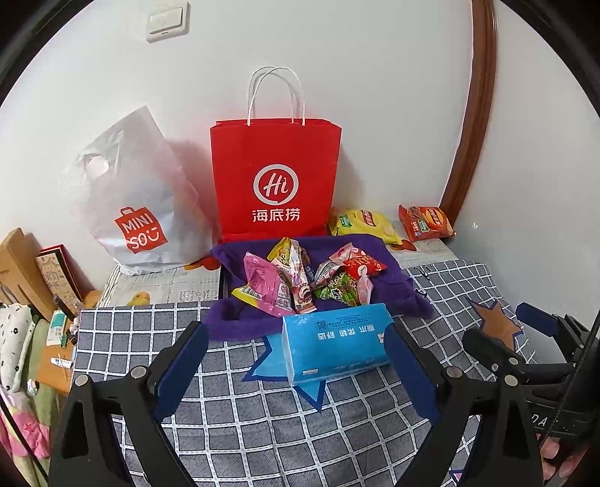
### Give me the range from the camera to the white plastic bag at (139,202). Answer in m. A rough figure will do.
about 0.32 m

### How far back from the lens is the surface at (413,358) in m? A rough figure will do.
about 0.08 m

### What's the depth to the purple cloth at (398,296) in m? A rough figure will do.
about 0.39 m

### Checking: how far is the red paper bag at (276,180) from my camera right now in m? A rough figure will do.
about 0.41 m

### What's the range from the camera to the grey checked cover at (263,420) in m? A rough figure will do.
about 0.24 m

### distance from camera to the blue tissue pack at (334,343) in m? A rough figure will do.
about 0.27 m

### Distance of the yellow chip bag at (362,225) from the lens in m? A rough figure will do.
about 0.54 m

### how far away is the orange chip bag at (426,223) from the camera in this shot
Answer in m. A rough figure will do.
about 0.59 m

